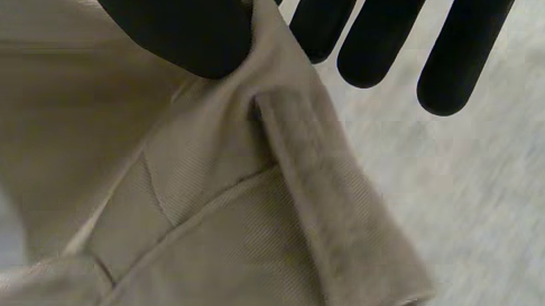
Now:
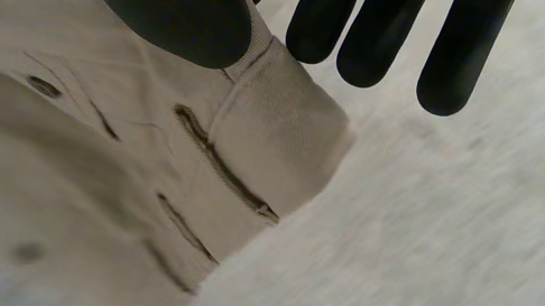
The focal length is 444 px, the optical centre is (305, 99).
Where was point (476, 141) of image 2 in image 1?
out of view
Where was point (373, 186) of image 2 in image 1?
[510, 126]
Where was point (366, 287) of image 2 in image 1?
[522, 222]
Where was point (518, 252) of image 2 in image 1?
out of view
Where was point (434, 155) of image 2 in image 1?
out of view
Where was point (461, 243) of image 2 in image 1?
out of view
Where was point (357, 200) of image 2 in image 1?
[496, 141]
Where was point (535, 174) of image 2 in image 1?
out of view
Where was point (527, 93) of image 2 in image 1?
out of view
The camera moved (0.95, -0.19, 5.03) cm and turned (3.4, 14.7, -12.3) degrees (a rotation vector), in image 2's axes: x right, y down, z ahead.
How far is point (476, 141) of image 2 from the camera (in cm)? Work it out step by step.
Same point in image 1: out of view, so can't triangulate
Estimated depth ≈ 55.8 cm
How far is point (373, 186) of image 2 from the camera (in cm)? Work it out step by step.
Same point in image 1: (510, 126)
Lens distortion: small
Without the rotation = (510, 126) rotated by (-3.4, -14.7, 12.3) degrees = (374, 178)
Disparity in y = 178 - 186 = -8 px, too small to triangulate
Estimated depth ≈ 56.3 cm
